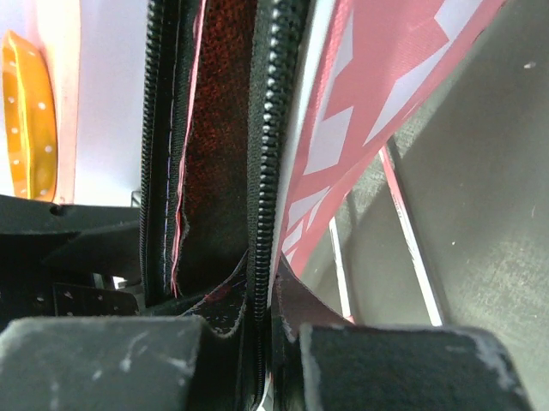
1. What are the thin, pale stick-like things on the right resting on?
They are resting on the grey surface.
2. the depth at the black zip at x=262, y=154? (Unit: centimeters) Roughly is fine.
Roughly 8 centimetres.
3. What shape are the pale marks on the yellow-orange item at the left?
Small round dots
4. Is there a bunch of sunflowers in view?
No, there aren't any sunflowers in view.
5. Which would the camera see as farther away: pixel x=46, y=125 or pixel x=497, y=157?
Probably pixel x=46, y=125.
6. What depth would a depth sensor at the camera report for pixel x=40, y=68? (Unit: centimeters) Roughly is fine.
Close to 31 centimetres.
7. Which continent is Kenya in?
Kenya is in Africa.
8. the depth at pixel x=408, y=216? (Unit: centimeters) Roughly is fine.
Approximately 27 centimetres.
